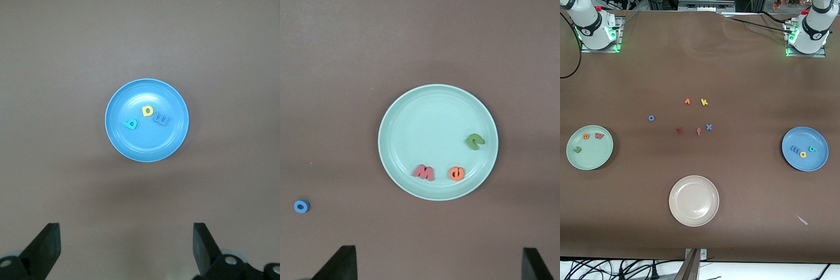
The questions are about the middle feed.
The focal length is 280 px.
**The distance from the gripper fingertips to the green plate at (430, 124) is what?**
33.2 cm

